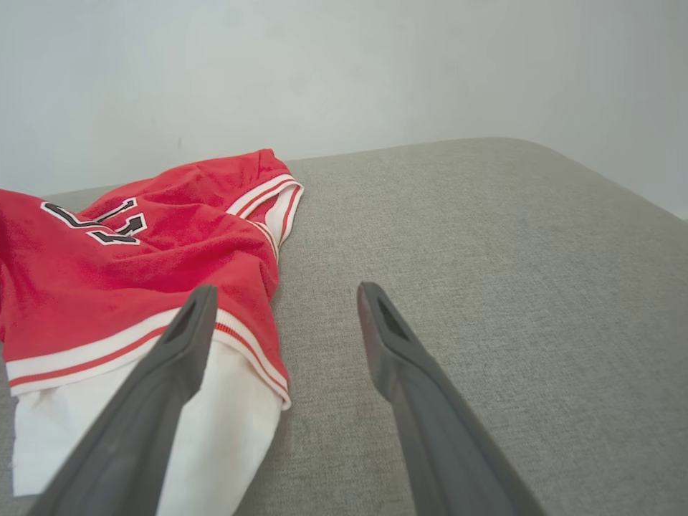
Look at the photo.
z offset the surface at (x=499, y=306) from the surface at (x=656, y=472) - 7.0 centimeters
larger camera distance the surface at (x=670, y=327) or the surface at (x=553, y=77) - The surface at (x=553, y=77)
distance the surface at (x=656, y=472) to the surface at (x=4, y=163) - 80.0 centimeters
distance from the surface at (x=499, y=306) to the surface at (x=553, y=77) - 53.1 centimeters
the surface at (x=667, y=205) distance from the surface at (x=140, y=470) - 96.3 centimeters
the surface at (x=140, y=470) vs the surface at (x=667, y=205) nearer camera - The surface at (x=140, y=470)
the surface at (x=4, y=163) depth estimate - 50.3 centimeters
